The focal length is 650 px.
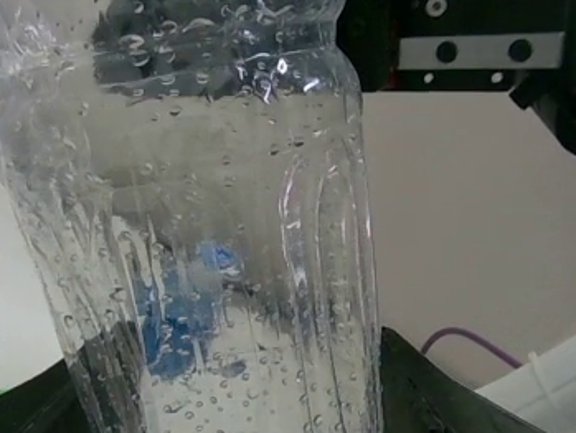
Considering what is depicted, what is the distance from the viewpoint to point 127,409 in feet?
0.33

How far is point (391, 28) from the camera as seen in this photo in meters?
0.19

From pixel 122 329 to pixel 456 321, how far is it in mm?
805

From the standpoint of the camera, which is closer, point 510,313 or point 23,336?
point 23,336

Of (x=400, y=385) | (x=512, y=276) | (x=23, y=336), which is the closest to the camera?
(x=400, y=385)

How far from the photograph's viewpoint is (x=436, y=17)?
7.24 inches

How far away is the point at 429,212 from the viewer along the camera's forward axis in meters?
0.77

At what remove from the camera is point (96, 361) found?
97 millimetres

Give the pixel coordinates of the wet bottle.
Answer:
[207, 278]

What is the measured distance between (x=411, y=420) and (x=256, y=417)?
25 millimetres

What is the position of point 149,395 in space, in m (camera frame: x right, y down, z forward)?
(-0.022, 0.028, 0.098)

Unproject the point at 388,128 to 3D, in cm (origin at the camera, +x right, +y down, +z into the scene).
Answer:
(11.1, -9.6, 72.4)

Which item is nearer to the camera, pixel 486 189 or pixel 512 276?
pixel 486 189

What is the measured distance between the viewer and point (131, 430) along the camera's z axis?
100 millimetres

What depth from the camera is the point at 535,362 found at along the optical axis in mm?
507

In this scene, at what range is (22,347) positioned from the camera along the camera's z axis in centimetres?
56.4

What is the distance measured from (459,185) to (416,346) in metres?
0.25
